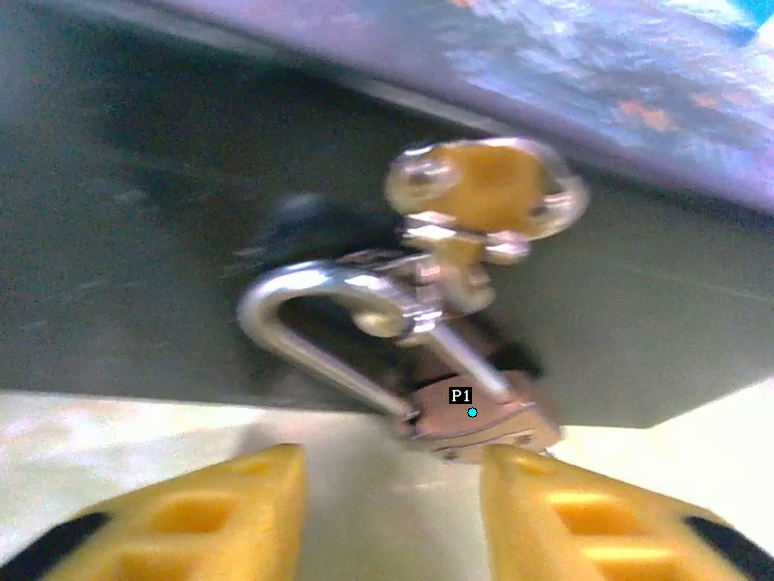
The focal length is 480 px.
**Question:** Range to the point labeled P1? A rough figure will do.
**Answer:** about 95 mm

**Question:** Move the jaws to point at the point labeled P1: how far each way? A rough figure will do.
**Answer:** 16 mm right and 4 mm up

